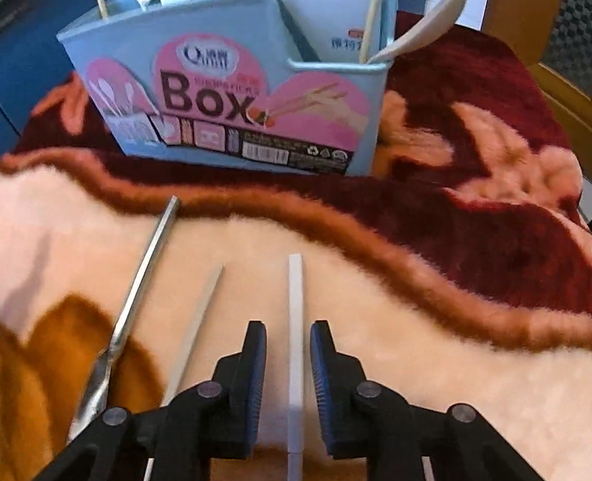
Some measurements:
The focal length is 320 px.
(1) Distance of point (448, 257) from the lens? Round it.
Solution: 15 cm
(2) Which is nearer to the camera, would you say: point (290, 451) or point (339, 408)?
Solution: Point (339, 408)
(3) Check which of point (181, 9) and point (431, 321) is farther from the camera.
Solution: Point (431, 321)
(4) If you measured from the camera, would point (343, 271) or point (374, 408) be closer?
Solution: Point (374, 408)
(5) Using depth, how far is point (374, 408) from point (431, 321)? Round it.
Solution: 8 cm
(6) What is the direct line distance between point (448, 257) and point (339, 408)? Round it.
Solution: 10 cm
